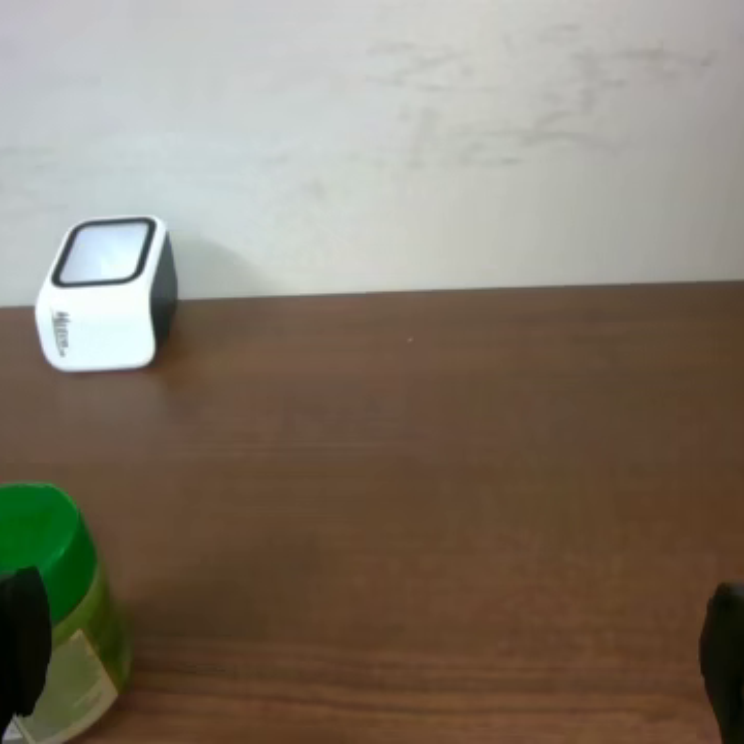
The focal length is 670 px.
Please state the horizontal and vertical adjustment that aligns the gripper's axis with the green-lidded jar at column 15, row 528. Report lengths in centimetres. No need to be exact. Left by 13 centimetres, down by 8 centimetres.
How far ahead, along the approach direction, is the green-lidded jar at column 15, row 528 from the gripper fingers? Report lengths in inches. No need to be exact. 5 inches.
